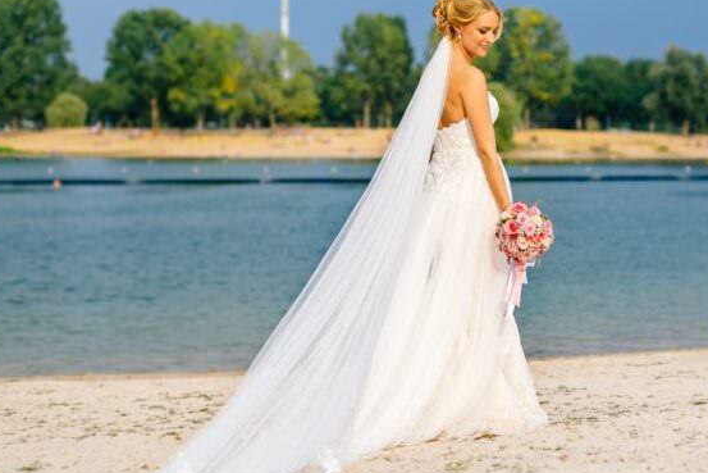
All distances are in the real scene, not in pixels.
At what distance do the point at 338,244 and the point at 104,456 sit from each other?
88.7 inches

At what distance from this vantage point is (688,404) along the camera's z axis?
8.88 m

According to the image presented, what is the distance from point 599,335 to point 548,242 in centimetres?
1028

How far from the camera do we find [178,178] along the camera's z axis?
80.2 meters

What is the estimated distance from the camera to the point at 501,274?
771cm

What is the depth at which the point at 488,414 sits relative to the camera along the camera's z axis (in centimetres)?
771

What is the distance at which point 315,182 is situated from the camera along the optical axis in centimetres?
7453

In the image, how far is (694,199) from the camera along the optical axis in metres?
58.8

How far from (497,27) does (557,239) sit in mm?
29687

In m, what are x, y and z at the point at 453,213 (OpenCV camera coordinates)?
(0.67, -0.15, 7.58)

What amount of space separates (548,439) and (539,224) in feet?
4.75

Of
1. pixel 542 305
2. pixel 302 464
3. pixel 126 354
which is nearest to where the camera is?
pixel 302 464

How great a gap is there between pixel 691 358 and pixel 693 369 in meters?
1.58

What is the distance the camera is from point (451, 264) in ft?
24.8

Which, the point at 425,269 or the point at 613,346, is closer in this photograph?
the point at 425,269

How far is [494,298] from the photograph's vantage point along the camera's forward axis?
7.68m

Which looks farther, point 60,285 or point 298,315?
point 60,285

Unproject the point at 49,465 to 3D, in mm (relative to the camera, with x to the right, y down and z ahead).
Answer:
(-2006, 1515, 7902)

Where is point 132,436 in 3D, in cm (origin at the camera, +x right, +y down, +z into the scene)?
(-165, 149, 887)

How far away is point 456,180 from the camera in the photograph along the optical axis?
7.60 m

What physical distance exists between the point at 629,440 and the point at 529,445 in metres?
0.70

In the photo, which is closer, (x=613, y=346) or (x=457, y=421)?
(x=457, y=421)

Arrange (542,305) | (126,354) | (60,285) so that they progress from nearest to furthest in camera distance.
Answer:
1. (126,354)
2. (542,305)
3. (60,285)
